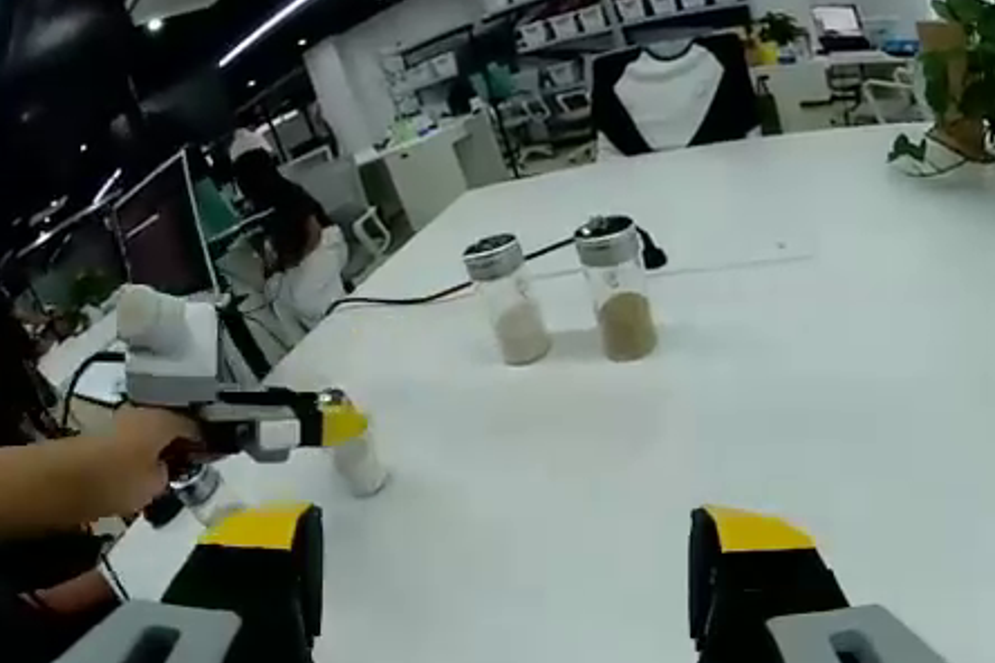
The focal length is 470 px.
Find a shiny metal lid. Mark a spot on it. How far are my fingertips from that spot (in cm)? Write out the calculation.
Where the fingertips would meet: pixel (545, 492), depth ≈ 12.8 cm
Shiny metal lid: pixel (494, 256), depth ≈ 42.5 cm
Ahead = object depth - fingertip depth = 42.5 - 12.8 = 29.7 cm
Right of the fingertips ≈ -2.2 cm
Down from the fingertips ≈ -9.5 cm
Distance = √(ahead² + right² + down²) = √(29.7² + (-2.2)² + (-9.5)²) = 31.3 cm
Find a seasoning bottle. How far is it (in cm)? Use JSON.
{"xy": [608, 240], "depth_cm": 37.6}
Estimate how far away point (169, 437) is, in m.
0.232
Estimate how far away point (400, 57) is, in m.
5.276
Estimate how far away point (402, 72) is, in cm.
534.0
